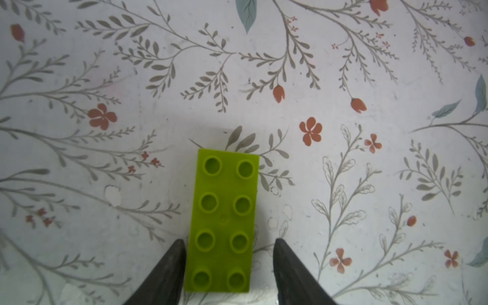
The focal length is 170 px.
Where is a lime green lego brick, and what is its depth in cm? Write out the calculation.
Pixel: (224, 219)
Edges: (191, 219), (254, 226)
Size in the image = √((254 − 191)² + (226 − 219)²) = 63 px
Actual size ≈ 2.9 cm
Distance from the camera = focal length × actual size ÷ size in the image = 170 × 2.9 ÷ 63 = 7.8 cm
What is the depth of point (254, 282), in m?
0.097
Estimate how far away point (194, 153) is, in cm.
9.8
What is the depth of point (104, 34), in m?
0.097
